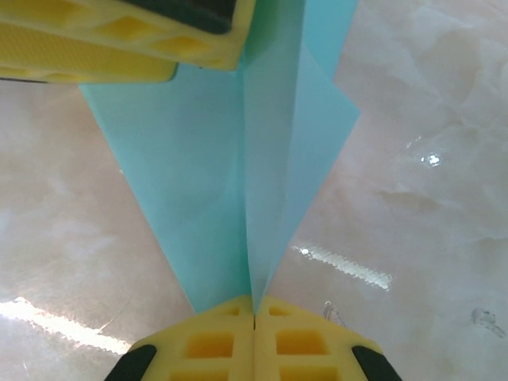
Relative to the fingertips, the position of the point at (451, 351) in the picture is lower.
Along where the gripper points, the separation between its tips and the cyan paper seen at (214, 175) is 2 centimetres.
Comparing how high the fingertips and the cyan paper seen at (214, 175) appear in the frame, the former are lower.
